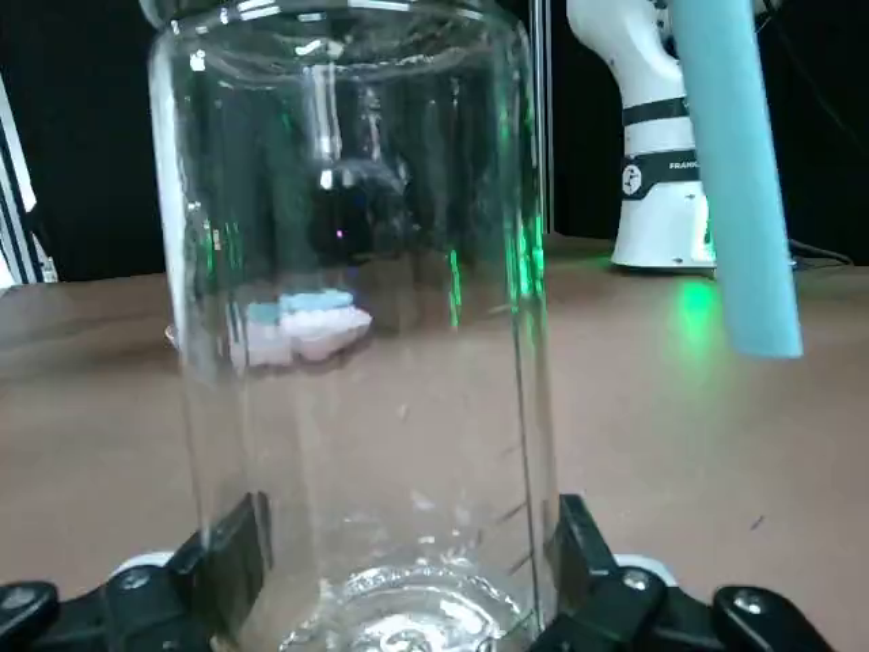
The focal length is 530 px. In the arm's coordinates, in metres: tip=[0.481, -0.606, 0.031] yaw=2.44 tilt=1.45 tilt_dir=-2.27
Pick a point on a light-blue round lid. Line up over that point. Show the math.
Light-blue round lid: pixel (728, 178)
Spot straight below the gripper: (420, 599)
Gap right in the image: about 0.078 m
Gap up in the image: about -0.023 m, ignoring height (the point only appears above the landing spot because of the viewpoint)
Image right, in the arm's axes = (cos(yaw), sin(yaw)) = (cos(2.44), sin(2.44)) = (-0.764, 0.645)
Image up, in the arm's axes = (-sin(yaw), cos(yaw)) = (-0.645, -0.764)
Move = gap right * image right + gap up * image up = 0.078 * (-0.764, 0.645) + (-0.023) * (-0.645, -0.764) = (-0.045, 0.068) m
Target = tip + move = (0.481, -0.606) + (-0.045, 0.068) = (0.436, -0.538) m
Distance to move = sqrt((-0.045)^2 + 0.068^2) = 0.082 m
Lined up already (within 0.02 m)? 0.082 >= 0.02, so no
